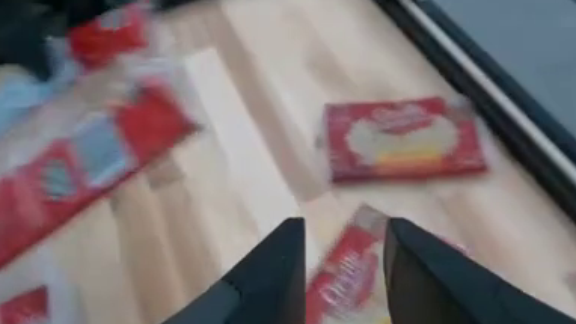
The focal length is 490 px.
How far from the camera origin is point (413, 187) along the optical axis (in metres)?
0.506

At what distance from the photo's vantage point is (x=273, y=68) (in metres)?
0.628

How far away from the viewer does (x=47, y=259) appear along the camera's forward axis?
19.15 inches

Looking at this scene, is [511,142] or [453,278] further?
[511,142]

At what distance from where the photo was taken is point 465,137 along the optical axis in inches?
20.37

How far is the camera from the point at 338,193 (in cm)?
50.7

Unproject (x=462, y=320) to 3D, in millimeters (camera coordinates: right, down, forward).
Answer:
(24, 21, 66)

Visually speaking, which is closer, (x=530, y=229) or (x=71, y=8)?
(x=71, y=8)

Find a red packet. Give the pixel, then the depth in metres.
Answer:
(343,297), 0.425 metres

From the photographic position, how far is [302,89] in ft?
1.973

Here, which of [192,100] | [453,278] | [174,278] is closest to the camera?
[453,278]

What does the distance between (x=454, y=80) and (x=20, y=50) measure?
457mm

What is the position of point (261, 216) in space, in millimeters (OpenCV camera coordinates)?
(-26, 55, 498)

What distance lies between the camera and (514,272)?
44.4 centimetres

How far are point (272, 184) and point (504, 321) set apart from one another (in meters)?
0.460

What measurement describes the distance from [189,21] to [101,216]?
1.061 ft

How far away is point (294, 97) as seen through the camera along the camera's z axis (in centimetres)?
59.3

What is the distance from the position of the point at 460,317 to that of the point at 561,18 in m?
2.518
